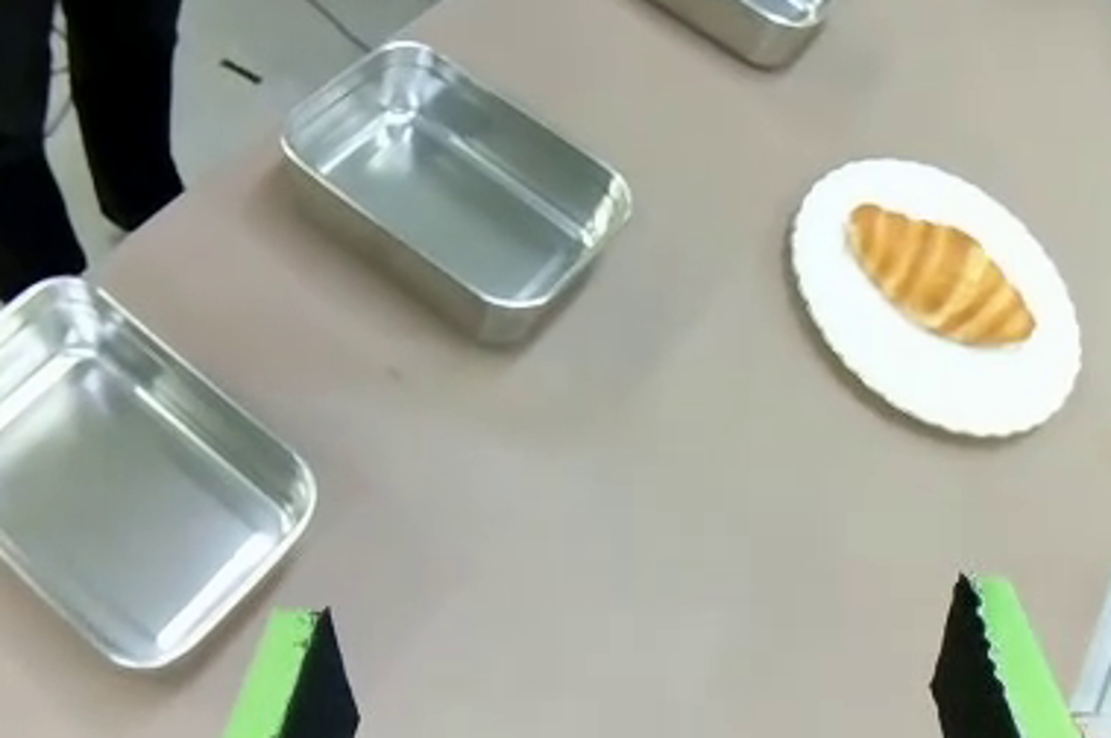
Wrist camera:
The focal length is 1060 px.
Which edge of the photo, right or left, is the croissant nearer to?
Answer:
Right
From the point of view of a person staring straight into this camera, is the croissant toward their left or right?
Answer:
Left
